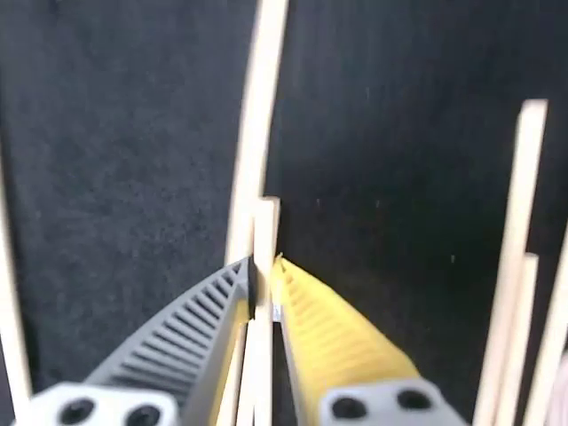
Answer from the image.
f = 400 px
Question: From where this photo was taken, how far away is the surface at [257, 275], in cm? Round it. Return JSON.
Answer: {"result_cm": 12}

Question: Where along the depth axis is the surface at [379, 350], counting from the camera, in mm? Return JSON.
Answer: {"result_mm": 90}

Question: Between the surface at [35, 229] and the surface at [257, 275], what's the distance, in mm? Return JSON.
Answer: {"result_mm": 70}

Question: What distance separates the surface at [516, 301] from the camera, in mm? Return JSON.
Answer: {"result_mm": 123}

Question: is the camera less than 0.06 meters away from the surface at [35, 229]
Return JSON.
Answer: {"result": false}

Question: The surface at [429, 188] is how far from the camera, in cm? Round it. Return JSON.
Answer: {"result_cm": 12}

